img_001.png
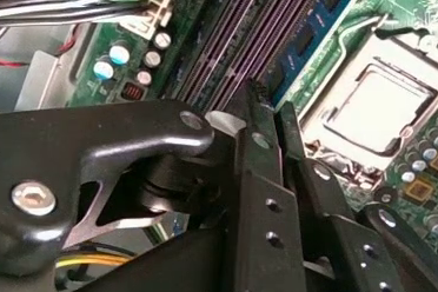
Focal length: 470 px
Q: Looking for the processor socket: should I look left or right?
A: Right
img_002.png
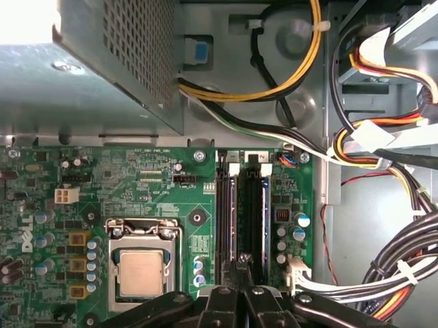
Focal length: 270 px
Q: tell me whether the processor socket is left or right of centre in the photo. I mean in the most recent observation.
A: Left
